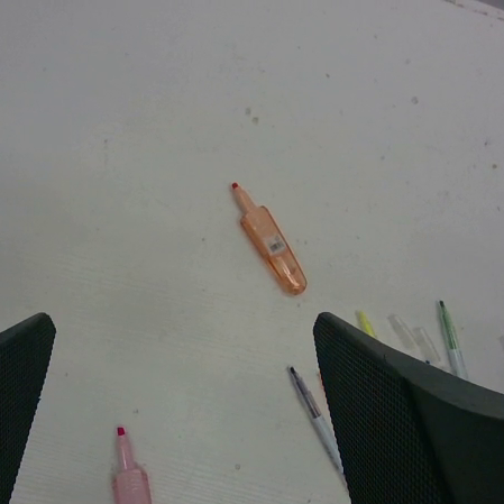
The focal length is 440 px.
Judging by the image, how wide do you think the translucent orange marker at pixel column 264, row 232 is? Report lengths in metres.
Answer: 0.026 metres
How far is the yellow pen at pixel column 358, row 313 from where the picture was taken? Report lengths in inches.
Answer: 15.5 inches
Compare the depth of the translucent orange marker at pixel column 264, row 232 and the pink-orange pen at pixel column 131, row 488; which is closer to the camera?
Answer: the pink-orange pen
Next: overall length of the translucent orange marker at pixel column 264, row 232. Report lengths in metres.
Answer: 0.114 metres
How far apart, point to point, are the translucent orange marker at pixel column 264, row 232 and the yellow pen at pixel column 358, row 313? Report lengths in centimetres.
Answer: 11.3 centimetres
